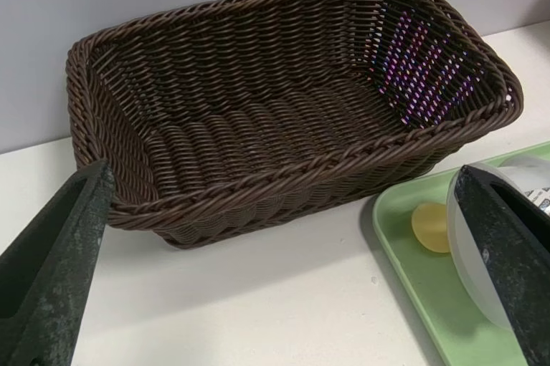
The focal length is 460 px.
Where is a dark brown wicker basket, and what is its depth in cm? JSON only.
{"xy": [285, 109], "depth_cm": 44.0}
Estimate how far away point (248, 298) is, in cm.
33.9
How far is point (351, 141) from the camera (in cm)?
40.8
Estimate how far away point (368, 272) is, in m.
0.342
